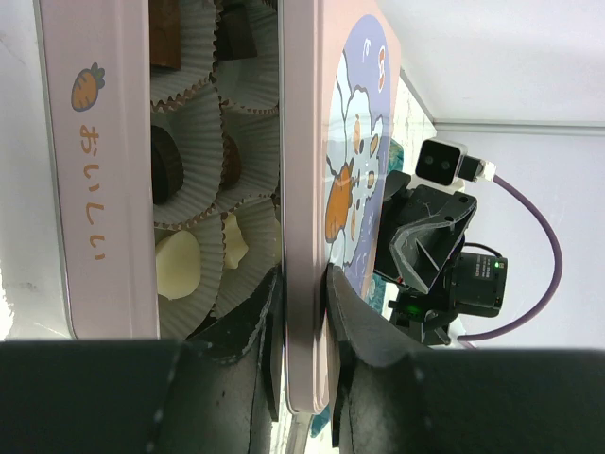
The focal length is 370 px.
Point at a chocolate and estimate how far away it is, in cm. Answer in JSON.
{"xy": [166, 165], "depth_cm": 16.8}
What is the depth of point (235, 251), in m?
0.238
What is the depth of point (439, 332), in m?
0.443
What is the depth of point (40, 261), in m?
0.151
